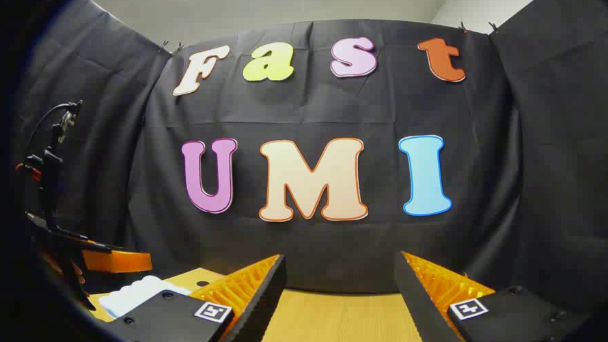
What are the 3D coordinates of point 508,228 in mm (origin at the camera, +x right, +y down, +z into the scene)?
(771, 276, 536)

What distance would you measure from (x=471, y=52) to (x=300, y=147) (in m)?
1.10

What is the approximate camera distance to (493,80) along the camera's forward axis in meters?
0.68

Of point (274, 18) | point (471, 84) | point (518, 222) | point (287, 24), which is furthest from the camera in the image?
point (274, 18)

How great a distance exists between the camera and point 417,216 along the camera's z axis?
2.084 feet

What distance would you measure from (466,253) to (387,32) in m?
1.28

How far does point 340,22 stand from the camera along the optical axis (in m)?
0.99

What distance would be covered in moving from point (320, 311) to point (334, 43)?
1.32m

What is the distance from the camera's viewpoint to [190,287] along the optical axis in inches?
26.47

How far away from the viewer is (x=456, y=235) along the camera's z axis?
0.59 meters

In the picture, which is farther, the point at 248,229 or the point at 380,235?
the point at 248,229

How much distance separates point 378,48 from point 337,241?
100.3 cm

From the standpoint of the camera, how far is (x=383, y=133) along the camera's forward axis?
2.434ft

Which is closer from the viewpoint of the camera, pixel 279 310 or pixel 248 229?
pixel 279 310

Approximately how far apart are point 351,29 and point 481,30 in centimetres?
125.7

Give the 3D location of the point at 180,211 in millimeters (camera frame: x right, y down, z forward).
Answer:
(-540, 198, 823)

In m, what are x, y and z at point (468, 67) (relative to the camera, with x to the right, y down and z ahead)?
(0.802, -0.594, 0.745)

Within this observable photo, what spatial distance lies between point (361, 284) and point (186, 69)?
148.8cm

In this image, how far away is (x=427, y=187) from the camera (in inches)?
25.42

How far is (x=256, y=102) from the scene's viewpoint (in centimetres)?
87.1

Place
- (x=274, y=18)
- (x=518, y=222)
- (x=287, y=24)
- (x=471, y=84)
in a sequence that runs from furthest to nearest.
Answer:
(x=274, y=18) > (x=287, y=24) > (x=471, y=84) > (x=518, y=222)

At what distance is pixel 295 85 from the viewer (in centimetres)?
87.1
